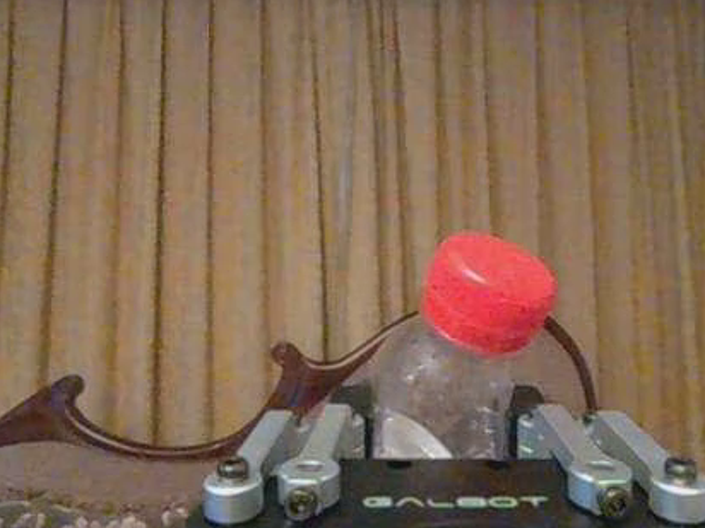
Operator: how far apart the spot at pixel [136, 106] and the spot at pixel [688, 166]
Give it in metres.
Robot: approx 1.94 metres
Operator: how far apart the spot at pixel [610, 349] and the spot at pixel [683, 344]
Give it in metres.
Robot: approx 0.25 metres
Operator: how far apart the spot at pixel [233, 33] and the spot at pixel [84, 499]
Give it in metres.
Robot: approx 1.56 metres
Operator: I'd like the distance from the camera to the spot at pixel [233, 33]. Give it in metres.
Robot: The depth is 2.33 metres.
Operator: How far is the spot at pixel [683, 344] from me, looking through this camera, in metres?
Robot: It's 2.21 metres away.
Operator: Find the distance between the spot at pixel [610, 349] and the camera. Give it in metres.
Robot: The camera is 2.25 metres from the spot at pixel [610, 349].
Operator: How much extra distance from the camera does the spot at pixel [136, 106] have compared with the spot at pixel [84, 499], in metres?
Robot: By about 0.78 metres.
